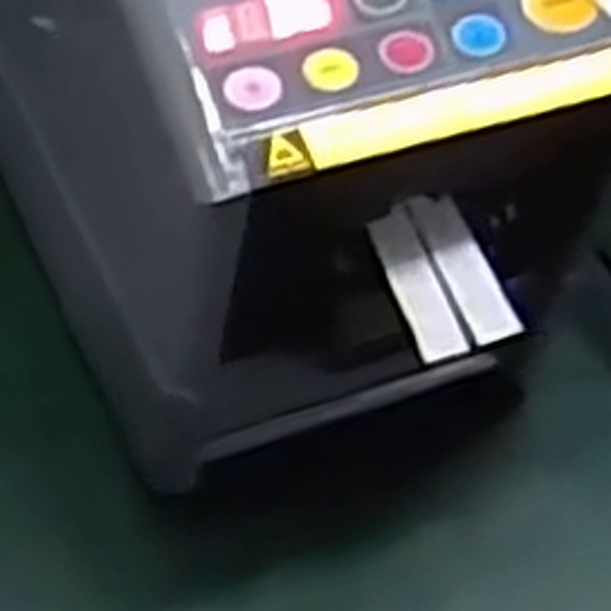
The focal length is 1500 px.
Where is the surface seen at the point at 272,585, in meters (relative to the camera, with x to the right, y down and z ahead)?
(-0.008, 0.066, 0.363)

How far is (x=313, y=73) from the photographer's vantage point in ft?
0.95

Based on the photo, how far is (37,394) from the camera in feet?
1.26

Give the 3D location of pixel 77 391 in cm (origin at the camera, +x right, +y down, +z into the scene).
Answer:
(-5.8, 2.2, 38.5)

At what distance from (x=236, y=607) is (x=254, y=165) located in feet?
0.41

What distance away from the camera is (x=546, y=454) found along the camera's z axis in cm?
40.2

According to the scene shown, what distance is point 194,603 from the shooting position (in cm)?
35.7

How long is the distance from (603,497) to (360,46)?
0.15 metres

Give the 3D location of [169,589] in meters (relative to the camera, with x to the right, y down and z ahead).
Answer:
(-0.032, 0.066, 0.358)

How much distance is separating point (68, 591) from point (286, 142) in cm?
12.8

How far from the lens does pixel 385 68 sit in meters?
0.29

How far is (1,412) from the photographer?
378 mm

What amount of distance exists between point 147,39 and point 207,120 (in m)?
0.02

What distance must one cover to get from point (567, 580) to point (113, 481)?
11.2 centimetres

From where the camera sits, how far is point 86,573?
35.4 centimetres

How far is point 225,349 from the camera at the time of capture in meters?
0.32

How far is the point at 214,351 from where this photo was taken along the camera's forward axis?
12.55 inches

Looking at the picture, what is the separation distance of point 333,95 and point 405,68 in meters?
0.02
